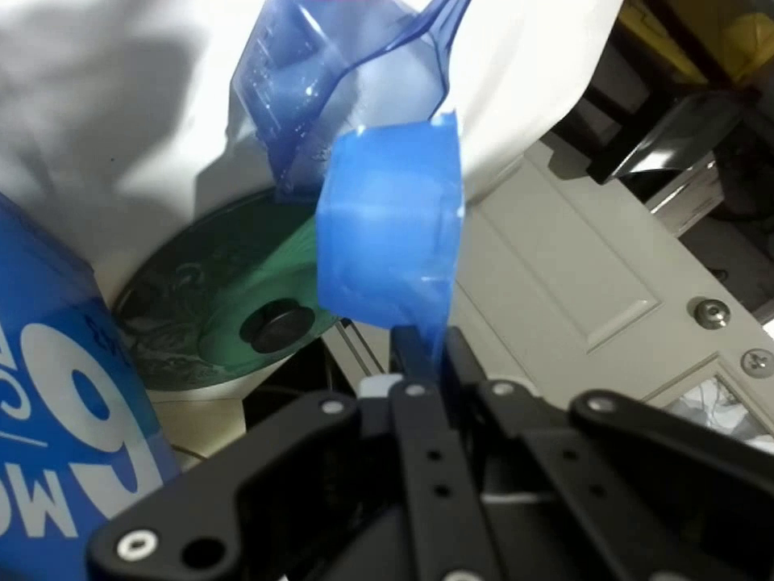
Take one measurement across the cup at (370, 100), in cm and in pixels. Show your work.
Physical size: about 9.2 cm
Opposite edges: (239, 100), (444, 100)
Size in the image = 444 - 239 = 205 px
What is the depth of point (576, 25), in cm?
41.4
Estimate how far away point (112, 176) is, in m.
0.29
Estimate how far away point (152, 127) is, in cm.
27.8
